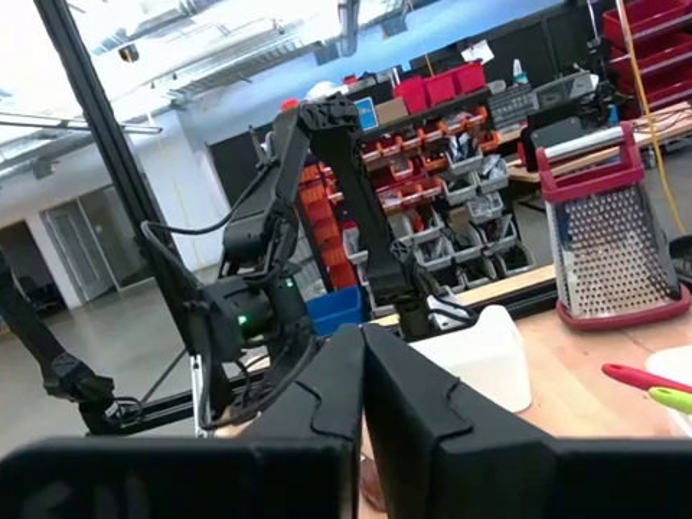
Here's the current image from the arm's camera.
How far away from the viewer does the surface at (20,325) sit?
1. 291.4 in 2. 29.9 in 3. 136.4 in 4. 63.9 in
2
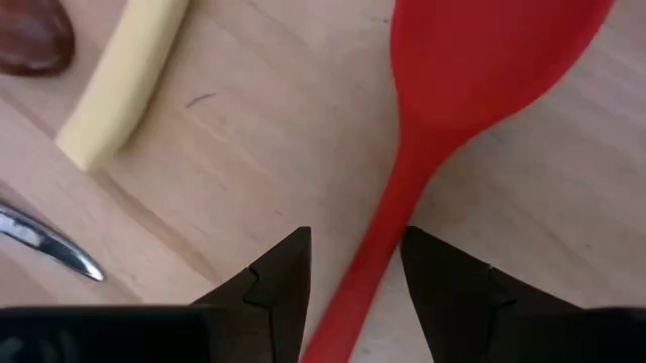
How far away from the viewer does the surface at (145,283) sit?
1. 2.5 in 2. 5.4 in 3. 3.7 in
2
